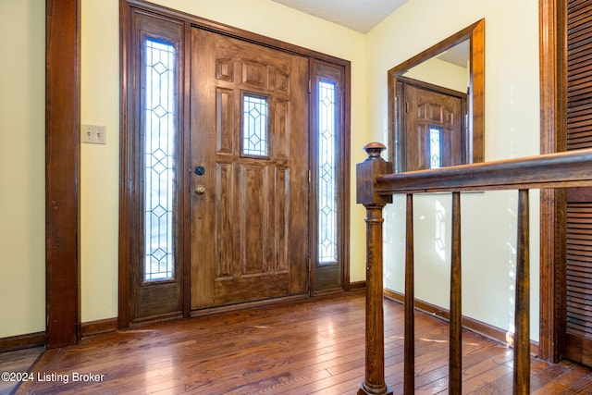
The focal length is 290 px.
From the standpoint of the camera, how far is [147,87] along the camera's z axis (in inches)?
77.0

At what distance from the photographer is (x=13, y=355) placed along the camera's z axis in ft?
5.09

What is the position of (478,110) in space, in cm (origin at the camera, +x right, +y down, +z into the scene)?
(114, -54, 185)

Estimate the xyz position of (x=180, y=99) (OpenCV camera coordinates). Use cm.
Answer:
(-80, -68, 204)

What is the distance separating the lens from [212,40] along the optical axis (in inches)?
84.3

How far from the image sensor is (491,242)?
70.2 inches

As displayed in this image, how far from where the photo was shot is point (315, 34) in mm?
2545

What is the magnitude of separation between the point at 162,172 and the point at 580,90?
7.91 feet

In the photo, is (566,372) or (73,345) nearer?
(566,372)

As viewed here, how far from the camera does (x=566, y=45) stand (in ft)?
4.94

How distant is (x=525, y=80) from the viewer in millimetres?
1615

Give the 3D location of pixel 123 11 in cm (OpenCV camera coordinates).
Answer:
(-109, -117, 186)

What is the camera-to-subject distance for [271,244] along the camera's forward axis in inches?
92.7

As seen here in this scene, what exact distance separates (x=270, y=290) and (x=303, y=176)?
0.96 m

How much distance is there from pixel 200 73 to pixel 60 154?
39.7 inches

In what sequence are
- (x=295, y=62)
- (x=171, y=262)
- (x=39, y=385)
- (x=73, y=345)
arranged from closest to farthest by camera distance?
(x=39, y=385) < (x=73, y=345) < (x=171, y=262) < (x=295, y=62)

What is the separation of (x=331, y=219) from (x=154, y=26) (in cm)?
195

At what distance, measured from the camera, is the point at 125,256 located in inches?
73.7

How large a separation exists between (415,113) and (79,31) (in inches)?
91.6

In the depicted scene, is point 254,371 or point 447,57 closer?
point 254,371

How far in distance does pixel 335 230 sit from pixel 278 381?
1493mm

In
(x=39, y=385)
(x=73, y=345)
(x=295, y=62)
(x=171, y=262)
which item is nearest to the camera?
(x=39, y=385)

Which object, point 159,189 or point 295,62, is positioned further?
point 295,62
